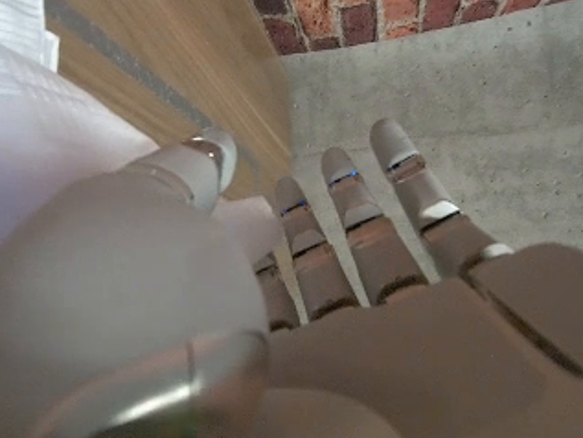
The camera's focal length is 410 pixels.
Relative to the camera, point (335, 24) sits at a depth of 73.2cm.
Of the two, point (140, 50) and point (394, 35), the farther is point (394, 35).
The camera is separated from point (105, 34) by 31.6cm.
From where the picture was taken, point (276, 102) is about 78.6cm away.
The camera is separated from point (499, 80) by 80.7cm.
